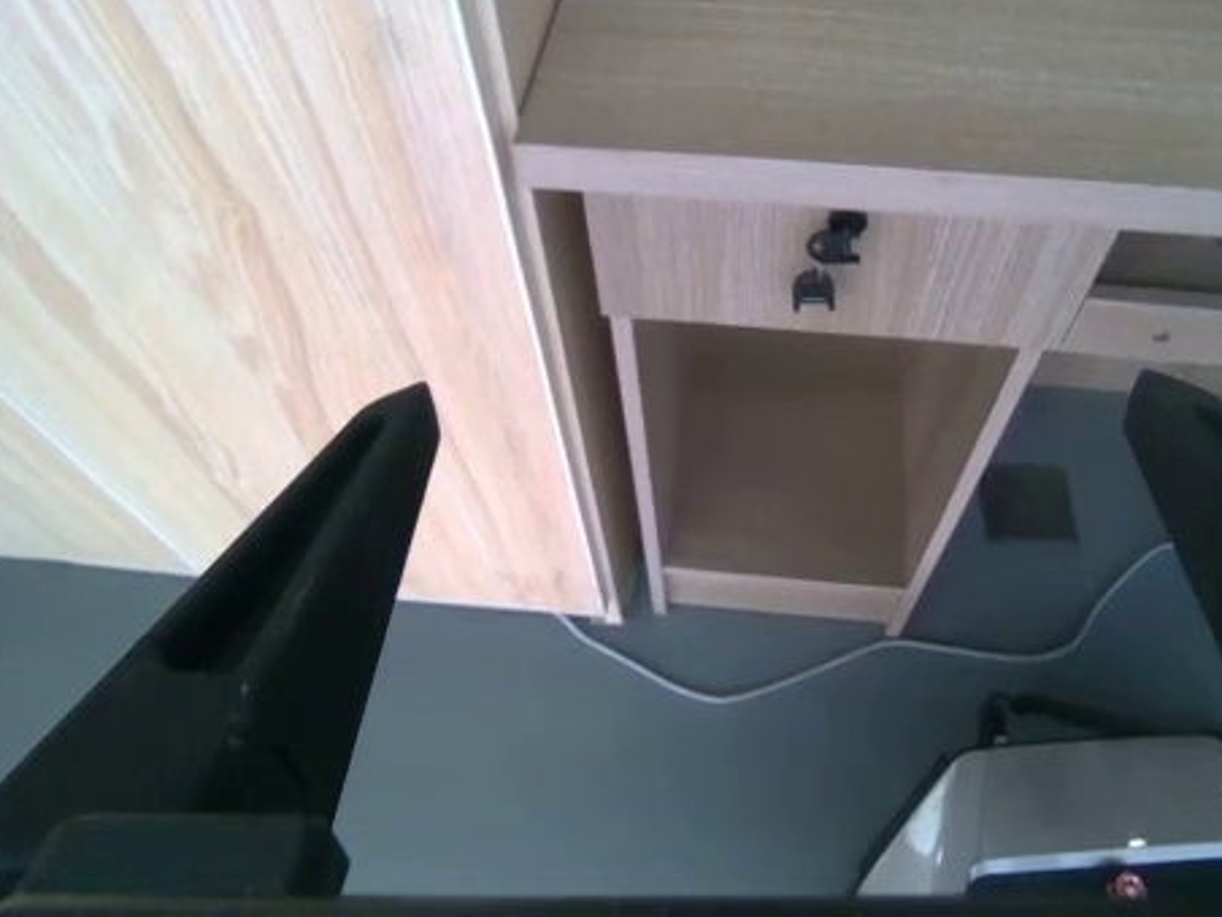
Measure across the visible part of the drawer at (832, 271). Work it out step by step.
Actual size ≈ 29.0 cm
Edge pixels: (595, 255), (1088, 289)
Size in the image = √((1088 - 595)² + (289 - 255)²) = 494 px
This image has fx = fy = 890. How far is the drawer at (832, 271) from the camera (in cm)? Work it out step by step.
Distance = focal length × actual size / size in the image = 890 × 29.0 / 494 = 52.2 cm
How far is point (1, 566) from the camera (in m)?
1.110
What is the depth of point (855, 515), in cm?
99.8
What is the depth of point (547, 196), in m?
0.504
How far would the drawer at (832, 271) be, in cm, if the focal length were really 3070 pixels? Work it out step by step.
Distance = focal length × actual size / size in the image = 3070 × 29.0 / 494 = 180.2 cm
